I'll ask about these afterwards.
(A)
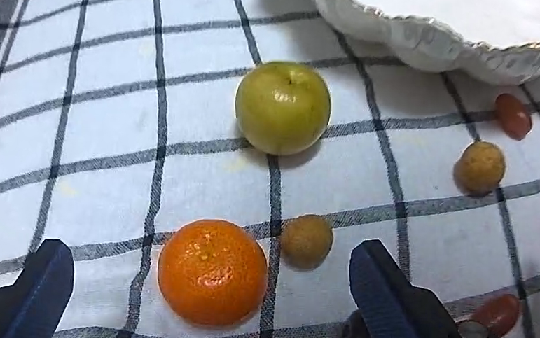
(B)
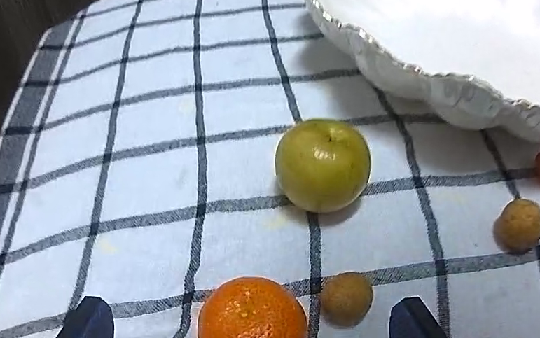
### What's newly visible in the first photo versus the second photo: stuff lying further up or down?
down

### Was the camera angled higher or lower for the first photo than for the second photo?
lower

